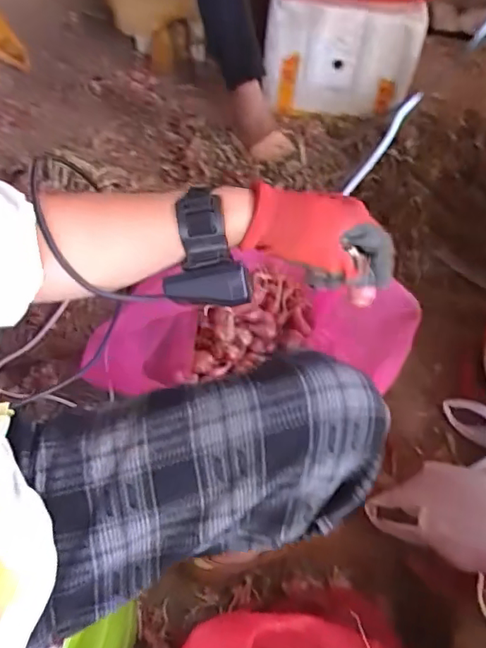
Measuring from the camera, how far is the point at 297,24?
1.41m

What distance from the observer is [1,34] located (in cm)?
156.2

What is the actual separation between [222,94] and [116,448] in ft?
4.25

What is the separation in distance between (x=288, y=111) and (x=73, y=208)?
133.6 cm

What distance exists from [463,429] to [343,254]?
65.5 centimetres

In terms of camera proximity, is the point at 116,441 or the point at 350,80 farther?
the point at 350,80

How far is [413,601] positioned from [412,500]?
14.8cm

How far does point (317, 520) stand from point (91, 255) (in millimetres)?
317

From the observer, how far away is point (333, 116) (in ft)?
5.04

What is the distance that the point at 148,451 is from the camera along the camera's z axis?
43.0 cm

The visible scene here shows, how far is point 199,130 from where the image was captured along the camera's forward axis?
58.31 inches

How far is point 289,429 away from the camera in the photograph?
1.398 ft

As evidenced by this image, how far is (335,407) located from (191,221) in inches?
7.66

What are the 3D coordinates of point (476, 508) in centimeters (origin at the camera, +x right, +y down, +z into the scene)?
(31.8, 25.3, 68.8)

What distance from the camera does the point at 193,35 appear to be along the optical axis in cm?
160.1

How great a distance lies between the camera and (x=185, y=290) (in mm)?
428

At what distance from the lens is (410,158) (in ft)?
4.66

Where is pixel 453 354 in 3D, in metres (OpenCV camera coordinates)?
(0.432, 0.064, 1.056)

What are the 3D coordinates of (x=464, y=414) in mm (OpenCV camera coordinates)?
(415, 172, 957)

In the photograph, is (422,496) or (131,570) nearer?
(131,570)

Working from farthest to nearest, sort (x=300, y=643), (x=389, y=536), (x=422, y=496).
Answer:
(x=389, y=536)
(x=422, y=496)
(x=300, y=643)

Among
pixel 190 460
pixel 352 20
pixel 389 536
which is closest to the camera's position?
pixel 190 460
